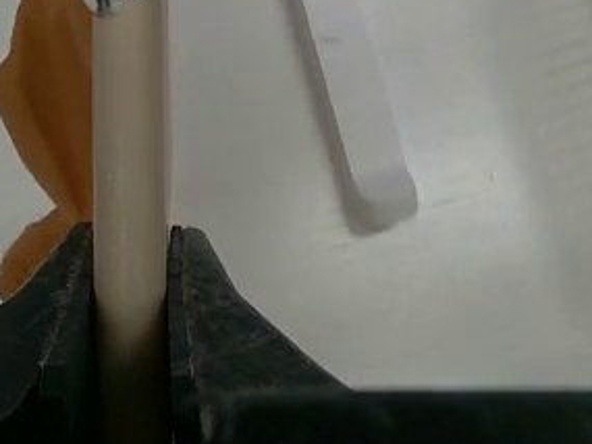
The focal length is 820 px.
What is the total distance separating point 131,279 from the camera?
0.11m

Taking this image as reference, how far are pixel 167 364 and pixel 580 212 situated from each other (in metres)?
0.37

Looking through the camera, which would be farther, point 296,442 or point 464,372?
point 464,372

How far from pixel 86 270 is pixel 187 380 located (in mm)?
40

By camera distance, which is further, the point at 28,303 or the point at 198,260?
the point at 198,260

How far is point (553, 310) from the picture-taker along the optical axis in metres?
0.44

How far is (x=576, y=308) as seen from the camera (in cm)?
44.2

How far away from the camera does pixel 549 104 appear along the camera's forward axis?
45.3 cm

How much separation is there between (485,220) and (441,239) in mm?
25

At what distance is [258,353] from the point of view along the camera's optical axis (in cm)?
8.9

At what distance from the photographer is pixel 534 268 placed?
1.447ft

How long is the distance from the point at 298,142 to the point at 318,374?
0.35m

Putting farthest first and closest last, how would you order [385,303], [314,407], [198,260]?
[385,303] > [198,260] > [314,407]

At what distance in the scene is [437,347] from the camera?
0.43 metres

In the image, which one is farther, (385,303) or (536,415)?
(385,303)

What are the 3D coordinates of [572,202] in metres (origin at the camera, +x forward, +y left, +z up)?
(0.448, -0.141, 0.011)

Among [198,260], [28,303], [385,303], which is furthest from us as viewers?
[385,303]

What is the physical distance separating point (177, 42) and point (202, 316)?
350 mm

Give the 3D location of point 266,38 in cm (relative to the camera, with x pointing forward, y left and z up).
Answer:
(43.5, 1.6, 9.9)

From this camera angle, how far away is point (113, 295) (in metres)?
0.11

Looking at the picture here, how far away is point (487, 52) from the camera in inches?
17.78

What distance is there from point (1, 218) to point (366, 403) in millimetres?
399

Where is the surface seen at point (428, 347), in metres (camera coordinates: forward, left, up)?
(0.429, -0.065, -0.062)
